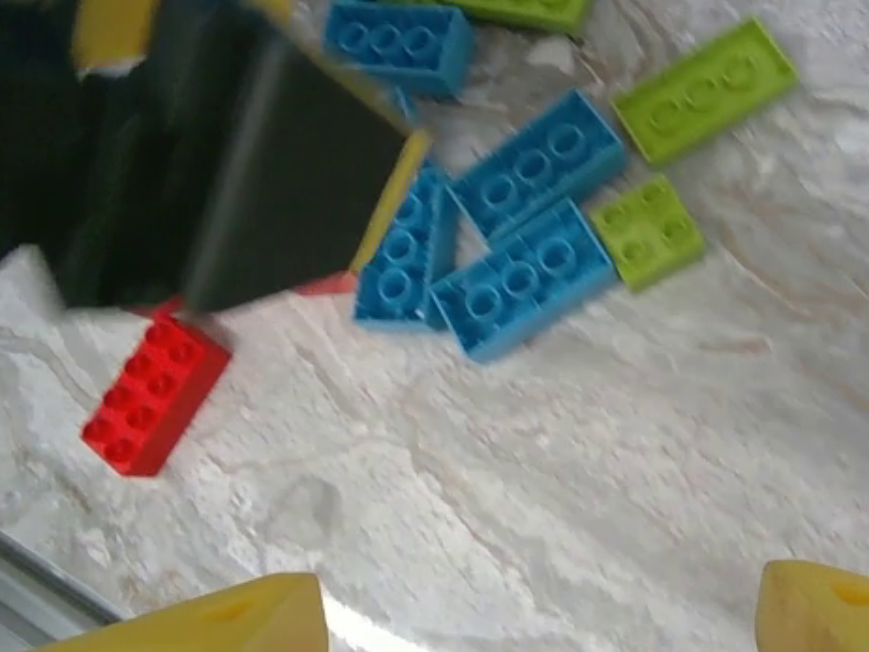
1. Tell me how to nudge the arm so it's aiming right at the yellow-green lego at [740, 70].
right: 8.0cm, then up: 4.0cm
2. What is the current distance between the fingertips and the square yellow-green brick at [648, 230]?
19.1cm
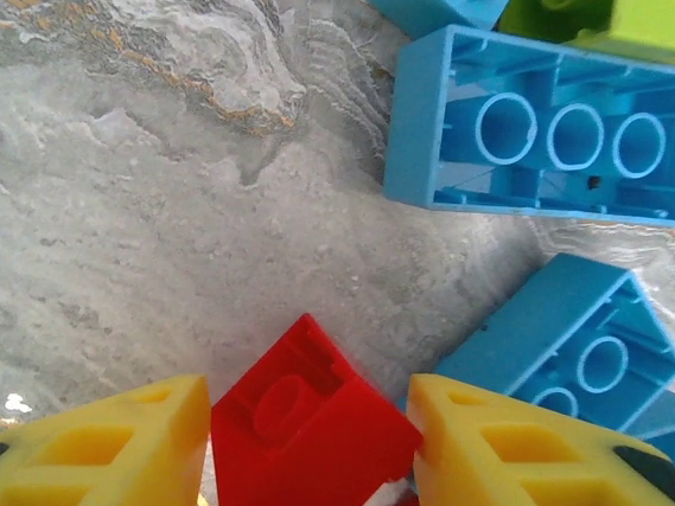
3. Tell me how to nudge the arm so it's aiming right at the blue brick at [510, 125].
right: 3.9cm, then up: 5.1cm
